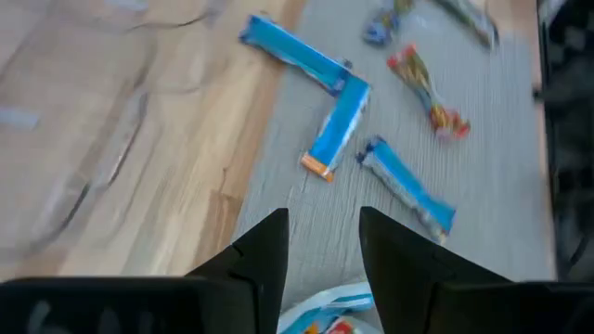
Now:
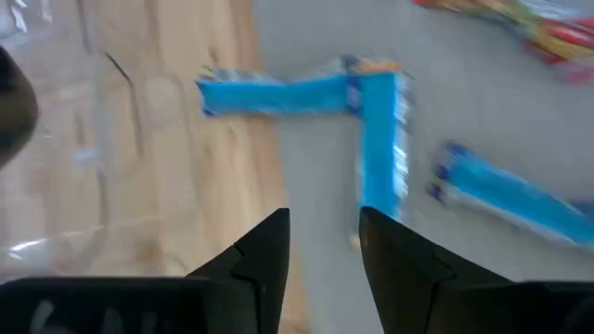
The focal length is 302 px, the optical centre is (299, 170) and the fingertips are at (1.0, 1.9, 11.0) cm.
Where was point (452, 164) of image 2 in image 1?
[377, 144]
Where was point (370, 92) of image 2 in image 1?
[351, 86]
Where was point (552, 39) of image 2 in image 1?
[439, 113]
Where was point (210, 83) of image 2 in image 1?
[264, 21]
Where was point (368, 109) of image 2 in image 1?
[345, 94]
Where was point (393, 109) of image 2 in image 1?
[360, 99]
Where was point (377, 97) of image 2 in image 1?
[354, 90]
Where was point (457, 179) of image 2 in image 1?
[376, 153]
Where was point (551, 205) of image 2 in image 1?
[416, 184]
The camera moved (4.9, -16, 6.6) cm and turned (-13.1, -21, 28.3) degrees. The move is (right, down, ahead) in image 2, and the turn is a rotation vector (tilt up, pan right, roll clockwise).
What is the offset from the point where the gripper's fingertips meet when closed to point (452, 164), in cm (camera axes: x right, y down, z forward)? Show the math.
In image 1: (377, 144)
Lens distortion: small
With the camera's turn undone = (377, 144) rotated by (13.1, 21, -28.3) degrees = (471, -13)
Disparity in y = -13 - 164 = -177 px
Pixels from centre = -13 - 170 = -183 px
Depth = (focal length * move down - pixels from centre * move ahead) / disparity = (302 * (-16) - (-183) * 6.6) / (-177) = (-4832 - (-1207.8)) / (-177) = -3624.2 / (-177) = 20.5 cm
Right of the camera = (x - centre x) * depth / focal length = (452 - 299) * 20.5 / 302 = 10.4 cm
Down from the camera = (y - centre y) * depth / focal length = (164 - 170) * 20.5 / 302 = -0.4 cm
Offset = (right, down, depth) - fingertips = (10.4, -0.4, 20.5) - (1.0, 1.9, 11.0) = (9.4, -2.3, 9.5) cm
Would closing now pinch that exact spot? no
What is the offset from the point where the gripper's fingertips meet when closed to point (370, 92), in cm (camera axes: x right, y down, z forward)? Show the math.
In image 1: (351, 86)
Lens distortion: small
With the camera's turn undone = (351, 86) rotated by (13.1, 21, -28.3) degrees = (407, -58)
Disparity in y = -58 - 92 = -150 px
Pixels from centre = -58 - 170 = -228 px
Depth = (focal length * move down - pixels from centre * move ahead) / disparity = (302 * (-16) - (-228) * 6.6) / (-150) = (-4832 - (-1504.8)) / (-150) = -3327.2 / (-150) = 22.2 cm
Right of the camera = (x - centre x) * depth / focal length = (370 - 299) * 22.2 / 302 = 5.2 cm
Down from the camera = (y - centre y) * depth / focal length = (92 - 170) * 22.2 / 302 = -5.7 cm
Offset = (right, down, depth) - fingertips = (5.2, -5.7, 22.2) - (1.0, 1.9, 11.0) = (4.2, -7.6, 11.2) cm
Would closing now pinch that exact spot? no
